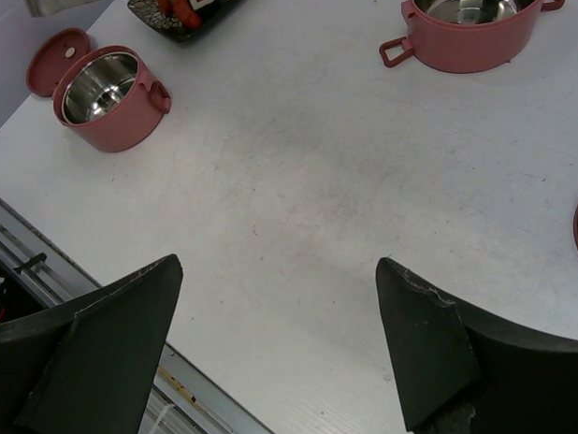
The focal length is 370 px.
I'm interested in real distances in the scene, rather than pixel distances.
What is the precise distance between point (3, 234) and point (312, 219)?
1.598ft

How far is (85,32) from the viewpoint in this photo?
66.8 cm

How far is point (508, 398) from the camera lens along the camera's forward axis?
59 mm

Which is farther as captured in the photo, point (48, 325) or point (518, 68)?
point (518, 68)

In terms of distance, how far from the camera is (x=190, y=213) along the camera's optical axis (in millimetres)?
467

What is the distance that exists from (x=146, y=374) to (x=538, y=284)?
0.344 m

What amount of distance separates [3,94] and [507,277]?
0.862 m

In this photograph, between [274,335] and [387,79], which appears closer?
[274,335]

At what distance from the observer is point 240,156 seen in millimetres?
481

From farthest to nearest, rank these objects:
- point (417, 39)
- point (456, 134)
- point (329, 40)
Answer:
1. point (329, 40)
2. point (417, 39)
3. point (456, 134)

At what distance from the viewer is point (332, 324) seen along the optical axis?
36.4cm

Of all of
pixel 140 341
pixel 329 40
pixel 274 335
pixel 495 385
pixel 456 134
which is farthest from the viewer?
pixel 329 40

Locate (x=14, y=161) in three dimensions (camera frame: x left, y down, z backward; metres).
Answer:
(0.458, -0.093, -0.611)

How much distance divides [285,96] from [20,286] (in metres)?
0.442

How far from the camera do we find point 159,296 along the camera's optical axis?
0.414 ft

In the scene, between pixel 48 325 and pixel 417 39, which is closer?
pixel 48 325

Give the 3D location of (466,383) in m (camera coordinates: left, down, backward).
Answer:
(-0.036, 0.034, -0.072)

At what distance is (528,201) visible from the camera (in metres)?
0.357

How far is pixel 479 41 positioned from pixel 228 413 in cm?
47.1

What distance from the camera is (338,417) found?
32.9 centimetres

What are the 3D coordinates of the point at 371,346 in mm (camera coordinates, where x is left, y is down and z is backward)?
(-79, 124, -345)

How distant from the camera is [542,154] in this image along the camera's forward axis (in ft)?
1.219
